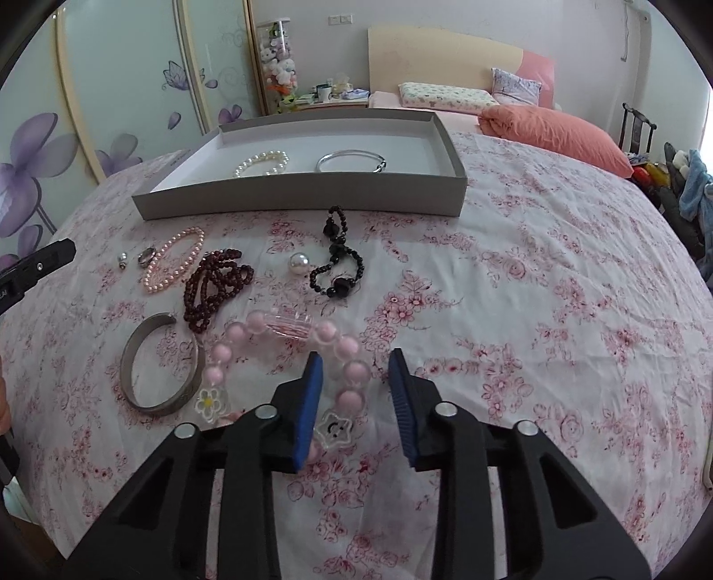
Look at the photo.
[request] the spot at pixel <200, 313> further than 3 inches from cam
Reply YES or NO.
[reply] YES
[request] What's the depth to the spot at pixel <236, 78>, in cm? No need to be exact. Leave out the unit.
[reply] 135
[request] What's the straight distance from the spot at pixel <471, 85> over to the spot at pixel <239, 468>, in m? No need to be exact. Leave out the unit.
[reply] 2.31
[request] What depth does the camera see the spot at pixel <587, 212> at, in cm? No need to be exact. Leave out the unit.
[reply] 21
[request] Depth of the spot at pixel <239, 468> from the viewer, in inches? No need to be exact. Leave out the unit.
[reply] 2
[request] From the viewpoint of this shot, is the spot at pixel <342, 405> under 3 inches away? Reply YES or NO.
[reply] NO
